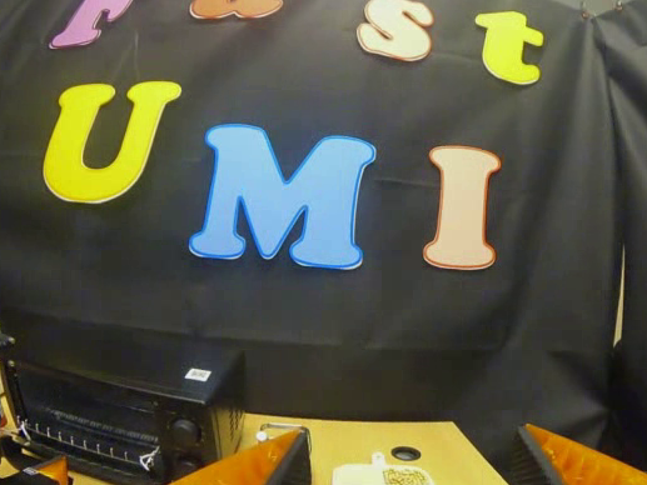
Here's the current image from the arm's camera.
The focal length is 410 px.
What's the distance to point column 309, row 200 from the camera position? A rough figure will do. Write numbers in words. -> Seventy-eight centimetres.
How far does point column 610, row 40 lie from the point of view of this shot? A rough figure will do. Write numbers in words. -> Eighty-four centimetres.
Which one is closer to the lens, point column 219, row 356 or point column 521, row 288, in this image? -> Point column 219, row 356.
depth of point column 155, row 121
A rough figure will do. Write numbers in words. -> Seventy-eight centimetres.
For this image, is point column 551, row 60 less than 30 centimetres away from the camera? -> No.
What is the depth value of point column 159, row 218? A rough figure will do. Write numbers in words. -> Seventy-six centimetres.
